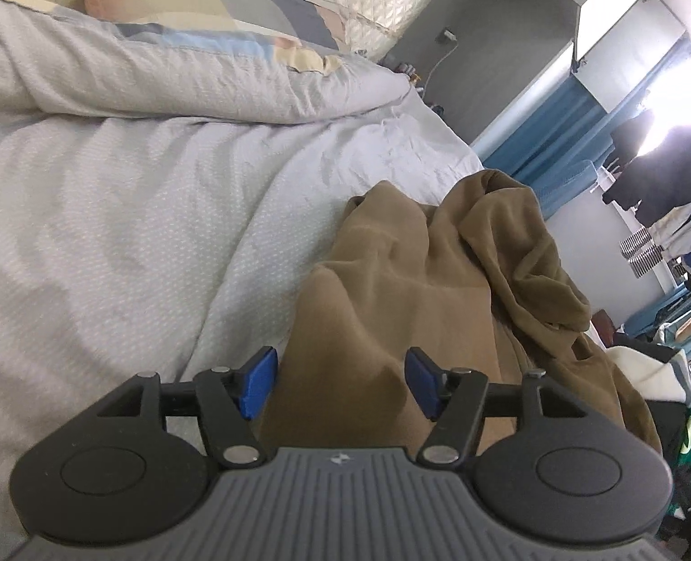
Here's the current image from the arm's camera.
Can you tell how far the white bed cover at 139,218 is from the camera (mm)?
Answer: 232 mm
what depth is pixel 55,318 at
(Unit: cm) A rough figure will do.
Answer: 15 cm
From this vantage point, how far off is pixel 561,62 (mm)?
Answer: 1208 mm
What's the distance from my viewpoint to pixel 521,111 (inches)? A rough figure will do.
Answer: 65 in
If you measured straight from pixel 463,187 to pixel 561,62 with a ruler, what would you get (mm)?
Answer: 1504 mm
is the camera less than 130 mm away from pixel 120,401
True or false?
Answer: true
